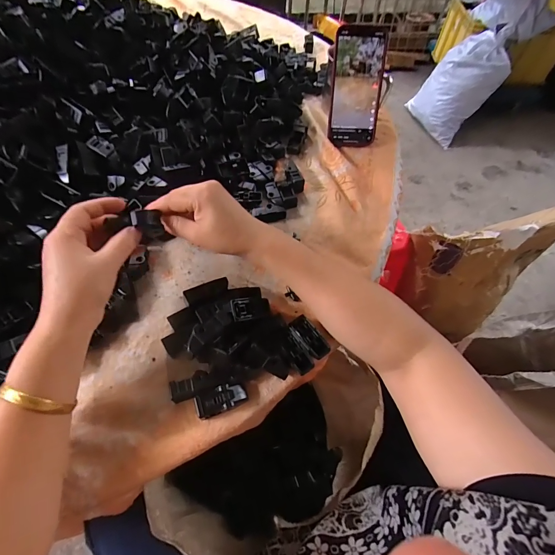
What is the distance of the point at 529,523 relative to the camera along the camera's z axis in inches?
7.43

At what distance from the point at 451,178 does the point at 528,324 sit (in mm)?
1009

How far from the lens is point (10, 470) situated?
0.735 feet

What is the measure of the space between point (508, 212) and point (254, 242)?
1.28 m

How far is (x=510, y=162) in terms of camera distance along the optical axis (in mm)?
1232

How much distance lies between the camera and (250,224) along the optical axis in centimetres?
32.0

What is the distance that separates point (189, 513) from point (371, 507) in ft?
0.94

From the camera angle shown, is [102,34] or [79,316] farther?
[102,34]

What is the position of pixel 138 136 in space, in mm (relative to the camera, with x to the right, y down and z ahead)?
(-183, -186, 420)

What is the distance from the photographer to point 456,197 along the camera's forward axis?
1.31 metres

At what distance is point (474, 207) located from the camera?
1272 mm

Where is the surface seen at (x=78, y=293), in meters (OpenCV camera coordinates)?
(-0.161, 0.013, 0.260)

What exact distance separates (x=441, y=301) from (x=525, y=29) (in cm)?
103.9

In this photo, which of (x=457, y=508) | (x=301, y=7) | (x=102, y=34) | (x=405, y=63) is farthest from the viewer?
(x=301, y=7)

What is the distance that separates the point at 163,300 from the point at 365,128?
0.39 m

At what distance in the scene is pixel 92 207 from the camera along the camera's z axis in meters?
0.29

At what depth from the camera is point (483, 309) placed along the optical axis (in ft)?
2.74

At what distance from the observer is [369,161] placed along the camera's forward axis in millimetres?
496

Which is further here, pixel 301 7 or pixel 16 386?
pixel 301 7

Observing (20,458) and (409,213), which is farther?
(409,213)

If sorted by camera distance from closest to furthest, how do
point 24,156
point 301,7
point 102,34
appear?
point 24,156, point 102,34, point 301,7

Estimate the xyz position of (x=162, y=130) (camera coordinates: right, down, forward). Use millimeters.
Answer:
(-156, -199, 434)

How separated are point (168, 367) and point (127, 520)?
28.6 centimetres
